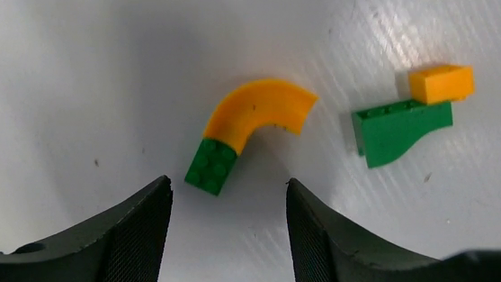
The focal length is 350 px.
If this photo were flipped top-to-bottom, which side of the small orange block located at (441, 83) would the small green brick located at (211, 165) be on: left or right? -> left
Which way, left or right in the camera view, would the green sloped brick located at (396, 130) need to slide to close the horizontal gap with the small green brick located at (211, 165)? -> left
